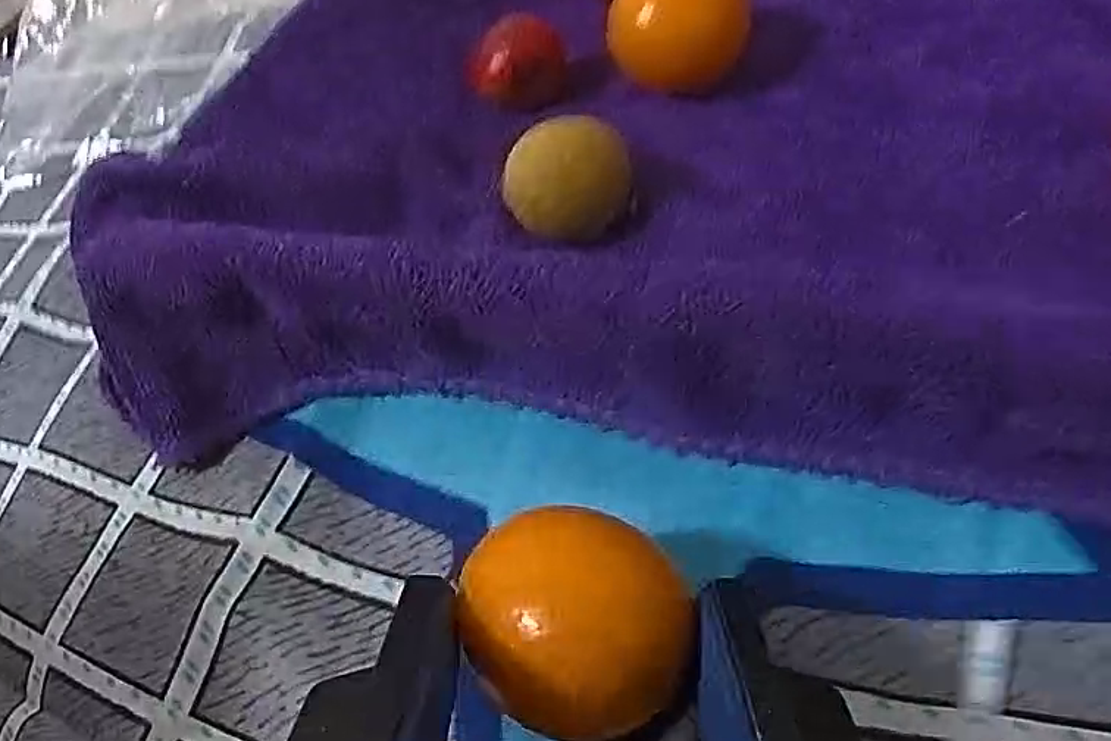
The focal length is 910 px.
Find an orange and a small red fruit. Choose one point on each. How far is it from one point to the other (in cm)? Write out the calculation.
Orange: pixel (575, 624), depth ≈ 11.1 cm
Small red fruit: pixel (516, 58), depth ≈ 20.4 cm
Gap in the image plane ≈ 10.7 cm
Depth gap = 20.4 - 11.1 = 9.3 cm
Total distance = √(gap in the image plane² + depth gap²) = √(10.7² + 9.3²) = 14.2 cm
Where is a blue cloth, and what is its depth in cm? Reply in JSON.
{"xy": [675, 491], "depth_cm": 14.8}
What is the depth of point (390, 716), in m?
0.088
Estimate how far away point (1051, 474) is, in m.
0.118
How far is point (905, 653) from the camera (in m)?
0.122
